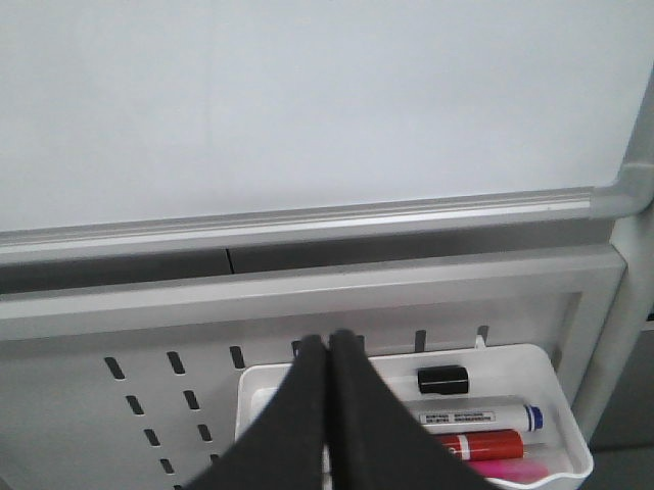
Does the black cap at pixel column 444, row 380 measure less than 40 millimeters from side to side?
Yes
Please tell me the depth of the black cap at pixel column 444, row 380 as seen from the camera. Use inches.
About 13.1 inches.
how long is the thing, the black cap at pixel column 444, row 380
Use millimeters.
That's around 33 millimeters.
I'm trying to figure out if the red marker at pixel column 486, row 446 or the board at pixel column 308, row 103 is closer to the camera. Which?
The board is in front.
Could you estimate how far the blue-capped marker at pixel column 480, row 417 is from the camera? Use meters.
Roughly 0.323 meters.
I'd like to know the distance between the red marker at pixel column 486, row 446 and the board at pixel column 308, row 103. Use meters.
Approximately 0.233 meters.
